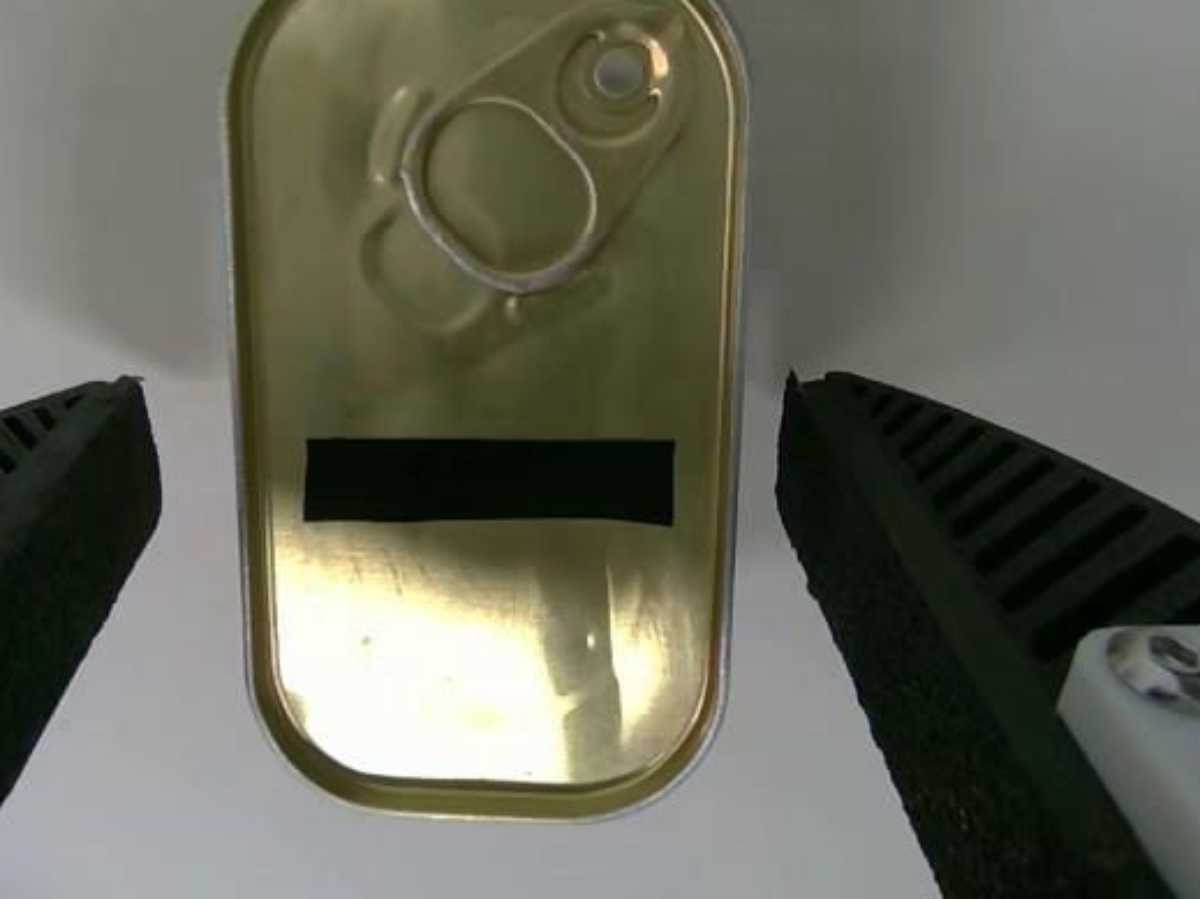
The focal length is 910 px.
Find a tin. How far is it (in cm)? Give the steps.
Location: (486, 634)
Edge pixels: (236, 372), (738, 385)
Size in pixels = sqrt((738 - 236)^2 + (385 - 372)^2) = 502 px
Actual size: about 6.1 cm
Depth = focal length * actual size / size in pixels = 910 * 6.1 / 502 = 11.1 cm
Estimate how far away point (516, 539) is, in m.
0.11
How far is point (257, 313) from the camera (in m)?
0.11
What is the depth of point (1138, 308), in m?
0.15
